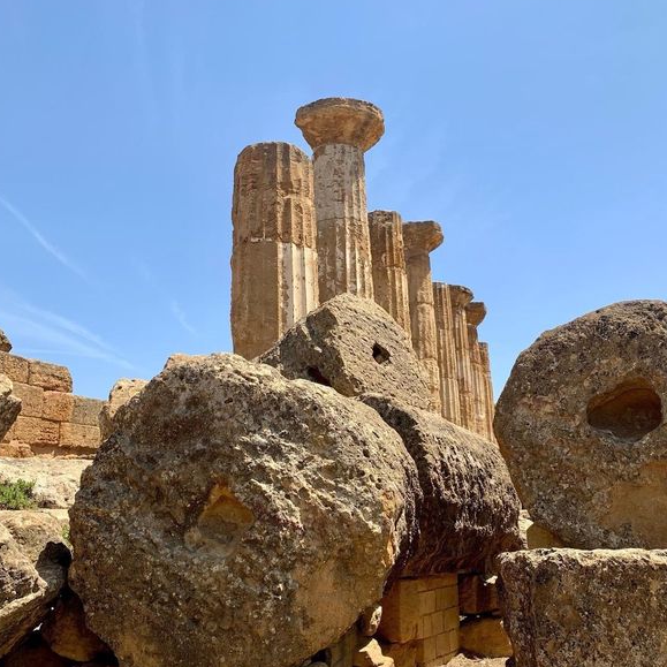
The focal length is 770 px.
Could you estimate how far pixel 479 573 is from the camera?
5.26 meters

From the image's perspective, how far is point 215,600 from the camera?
277 cm

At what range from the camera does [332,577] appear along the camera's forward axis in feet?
9.33

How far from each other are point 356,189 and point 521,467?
794 cm

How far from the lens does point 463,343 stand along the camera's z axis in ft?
64.4

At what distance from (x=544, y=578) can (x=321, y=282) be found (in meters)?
8.45

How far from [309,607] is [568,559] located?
945 millimetres

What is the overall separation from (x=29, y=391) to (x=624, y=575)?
8892mm

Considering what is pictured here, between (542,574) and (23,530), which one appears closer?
(542,574)

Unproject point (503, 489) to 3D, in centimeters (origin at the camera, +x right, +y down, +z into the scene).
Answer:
(111, 101, 496)

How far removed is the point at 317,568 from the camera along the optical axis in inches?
111

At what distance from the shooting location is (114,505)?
303 cm

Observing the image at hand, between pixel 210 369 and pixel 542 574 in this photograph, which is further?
pixel 210 369

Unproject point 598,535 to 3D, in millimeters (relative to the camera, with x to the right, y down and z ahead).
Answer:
(1256, 955, 3620)

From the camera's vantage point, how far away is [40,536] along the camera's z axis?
320cm

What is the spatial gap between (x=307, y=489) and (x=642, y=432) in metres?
1.89

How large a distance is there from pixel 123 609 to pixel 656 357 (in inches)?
104

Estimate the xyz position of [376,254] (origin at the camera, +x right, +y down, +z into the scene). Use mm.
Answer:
(735, -1371, 13228)

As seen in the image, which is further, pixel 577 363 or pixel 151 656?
pixel 577 363

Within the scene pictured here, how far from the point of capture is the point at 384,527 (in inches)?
113

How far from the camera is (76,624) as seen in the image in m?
3.09

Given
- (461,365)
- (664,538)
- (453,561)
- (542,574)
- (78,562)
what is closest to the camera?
(542,574)

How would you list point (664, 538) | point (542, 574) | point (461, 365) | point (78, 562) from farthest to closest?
point (461, 365) → point (664, 538) → point (78, 562) → point (542, 574)
